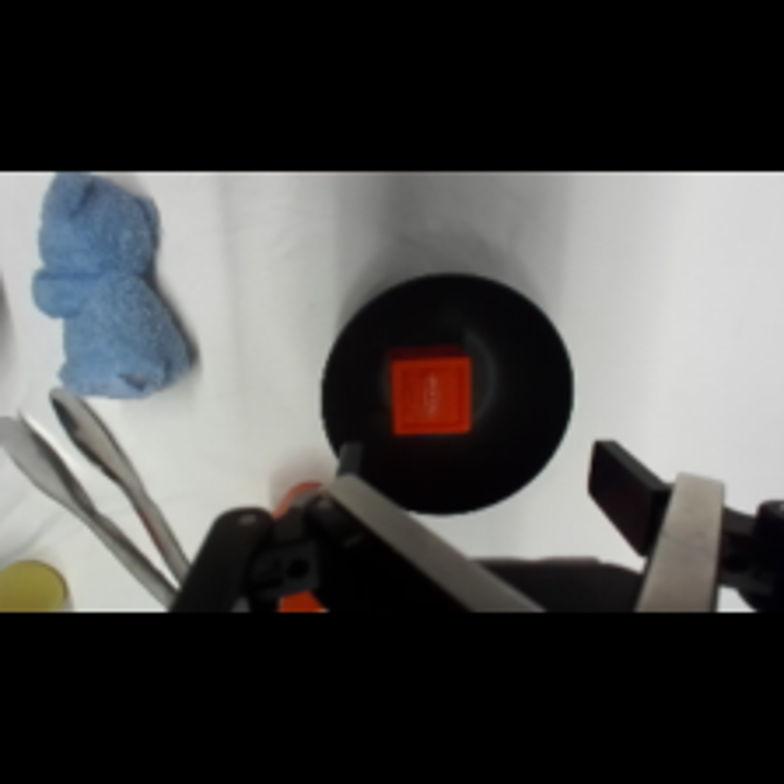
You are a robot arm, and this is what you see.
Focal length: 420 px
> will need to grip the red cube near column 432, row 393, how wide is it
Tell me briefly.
5.7 cm or so.
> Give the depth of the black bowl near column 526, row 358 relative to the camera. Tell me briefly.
About 31.9 cm.
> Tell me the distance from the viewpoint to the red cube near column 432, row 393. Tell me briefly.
30.2 cm, roughly.
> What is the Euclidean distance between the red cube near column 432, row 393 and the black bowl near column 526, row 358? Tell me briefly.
Approximately 7.9 cm.
